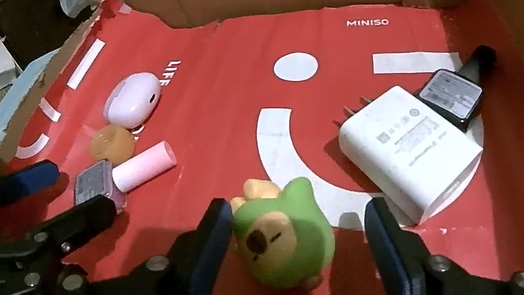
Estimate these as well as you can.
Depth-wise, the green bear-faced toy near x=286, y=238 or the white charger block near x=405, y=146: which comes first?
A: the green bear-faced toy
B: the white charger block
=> A
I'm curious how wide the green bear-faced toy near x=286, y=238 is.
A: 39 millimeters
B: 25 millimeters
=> A
